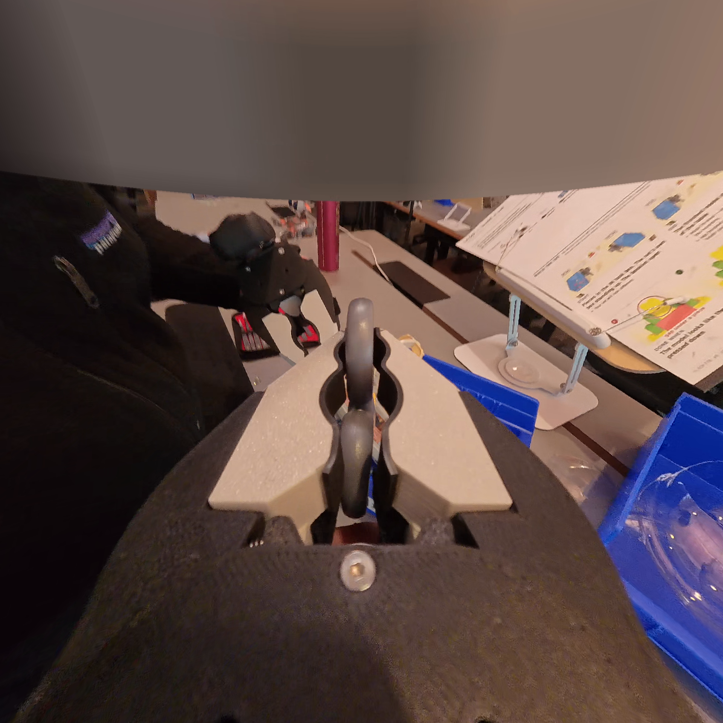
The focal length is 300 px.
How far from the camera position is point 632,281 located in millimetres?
388

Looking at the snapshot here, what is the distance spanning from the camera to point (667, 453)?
44.6 centimetres

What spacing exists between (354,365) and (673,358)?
41.3 centimetres

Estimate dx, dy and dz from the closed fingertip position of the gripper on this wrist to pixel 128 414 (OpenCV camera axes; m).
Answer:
(-0.188, 0.057, 0.092)

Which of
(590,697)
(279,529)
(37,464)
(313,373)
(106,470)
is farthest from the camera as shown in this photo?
(106,470)

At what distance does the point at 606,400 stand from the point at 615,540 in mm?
272

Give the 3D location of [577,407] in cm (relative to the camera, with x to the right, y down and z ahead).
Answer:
(36.9, 7.8, 51.9)

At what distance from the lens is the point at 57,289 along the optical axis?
0.661 feet

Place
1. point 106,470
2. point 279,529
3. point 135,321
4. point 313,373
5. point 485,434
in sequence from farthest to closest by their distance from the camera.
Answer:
point 135,321 → point 106,470 → point 313,373 → point 485,434 → point 279,529

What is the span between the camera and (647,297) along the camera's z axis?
1.220ft

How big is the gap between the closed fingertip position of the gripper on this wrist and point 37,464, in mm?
216

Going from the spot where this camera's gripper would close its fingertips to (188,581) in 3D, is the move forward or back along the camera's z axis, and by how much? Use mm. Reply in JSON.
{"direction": "back", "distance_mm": 105}

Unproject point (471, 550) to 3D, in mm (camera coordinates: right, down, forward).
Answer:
(19, 33, 52)

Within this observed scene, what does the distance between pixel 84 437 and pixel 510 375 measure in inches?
23.15

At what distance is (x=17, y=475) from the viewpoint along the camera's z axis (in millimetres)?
177

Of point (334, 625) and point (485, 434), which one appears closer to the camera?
point (334, 625)

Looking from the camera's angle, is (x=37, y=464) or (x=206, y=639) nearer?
(x=206, y=639)

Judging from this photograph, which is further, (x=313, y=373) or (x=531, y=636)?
(x=313, y=373)

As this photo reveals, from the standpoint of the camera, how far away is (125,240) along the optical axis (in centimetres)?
25.6

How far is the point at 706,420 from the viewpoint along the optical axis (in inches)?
15.95

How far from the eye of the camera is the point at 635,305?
37.5 cm

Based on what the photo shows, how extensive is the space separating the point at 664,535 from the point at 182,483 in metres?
0.485

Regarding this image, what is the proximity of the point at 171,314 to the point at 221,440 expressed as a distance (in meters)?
0.660

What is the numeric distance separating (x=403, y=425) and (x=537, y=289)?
18.18 inches

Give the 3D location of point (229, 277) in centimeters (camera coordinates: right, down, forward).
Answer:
(-16.7, -10.7, 38.5)

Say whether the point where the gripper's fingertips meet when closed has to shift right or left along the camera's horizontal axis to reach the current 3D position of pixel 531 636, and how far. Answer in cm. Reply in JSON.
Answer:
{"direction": "right", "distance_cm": 2.3}

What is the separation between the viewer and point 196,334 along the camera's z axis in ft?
1.890
